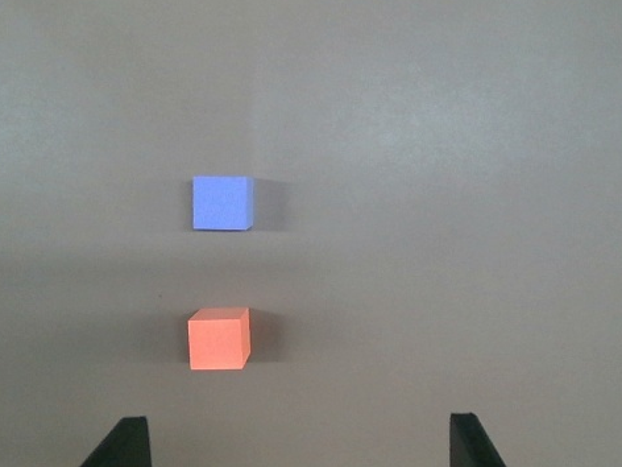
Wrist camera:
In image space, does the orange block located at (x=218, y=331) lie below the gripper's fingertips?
No.
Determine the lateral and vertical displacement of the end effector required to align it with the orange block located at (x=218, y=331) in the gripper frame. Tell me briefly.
You'd move 0.120 m left and 0.098 m down.
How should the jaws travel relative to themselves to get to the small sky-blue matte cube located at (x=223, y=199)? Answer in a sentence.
Reaching the small sky-blue matte cube located at (x=223, y=199) means the fingers travel 0.109 m left, 0.055 m up and 0.417 m forward.
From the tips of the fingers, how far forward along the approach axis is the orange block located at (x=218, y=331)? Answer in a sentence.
The approach depth from the fingertips to the orange block located at (x=218, y=331) is about 0.421 m.
